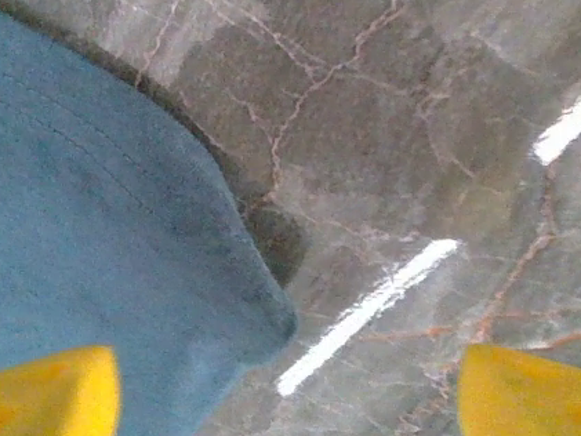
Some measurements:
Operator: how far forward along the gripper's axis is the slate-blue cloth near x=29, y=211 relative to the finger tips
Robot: 3.5 centimetres
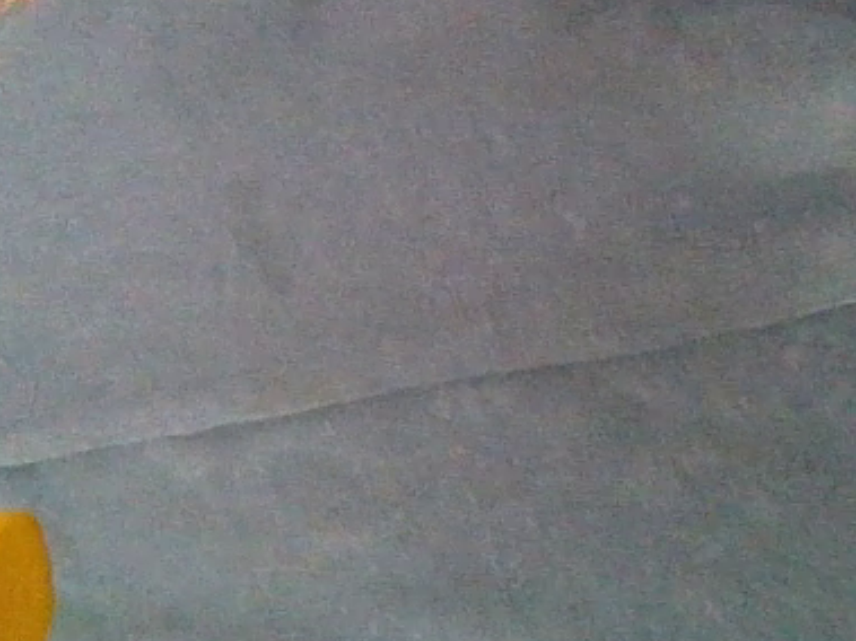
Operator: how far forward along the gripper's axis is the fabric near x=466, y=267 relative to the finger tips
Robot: 6.7 centimetres
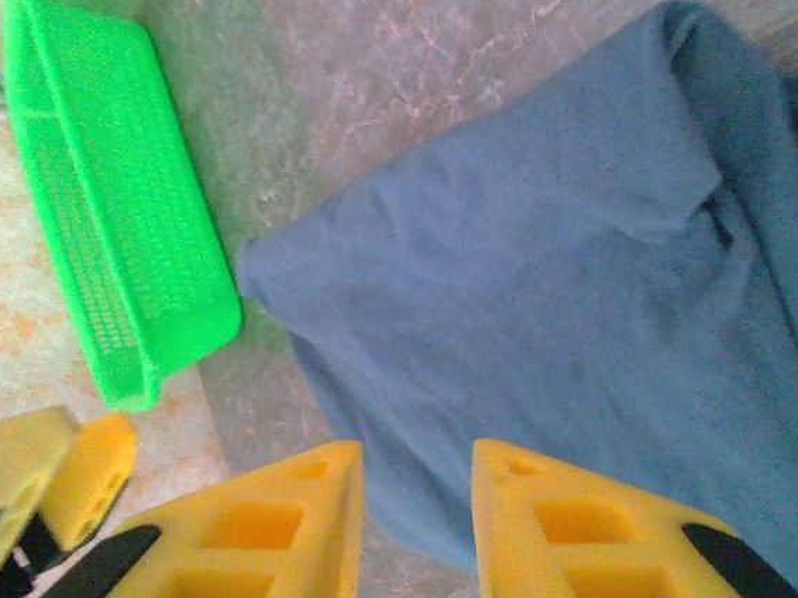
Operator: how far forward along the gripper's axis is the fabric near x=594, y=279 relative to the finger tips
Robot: 9.8 centimetres
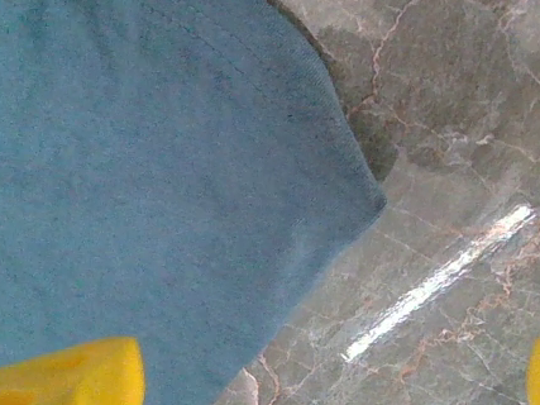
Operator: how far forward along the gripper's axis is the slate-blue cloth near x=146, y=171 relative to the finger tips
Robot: 6.4 centimetres
